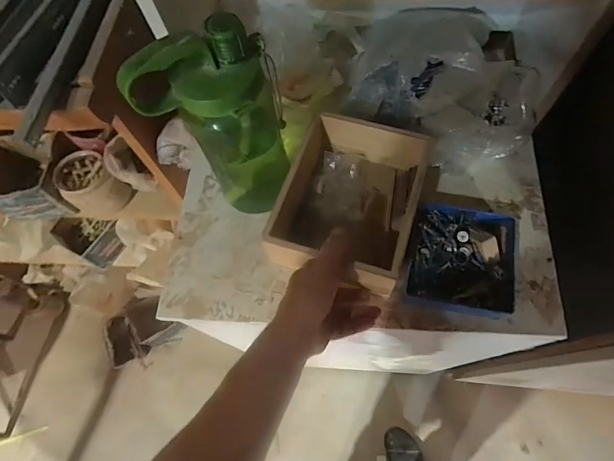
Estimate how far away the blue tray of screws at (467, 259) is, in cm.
51.2
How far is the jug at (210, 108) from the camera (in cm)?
45.5
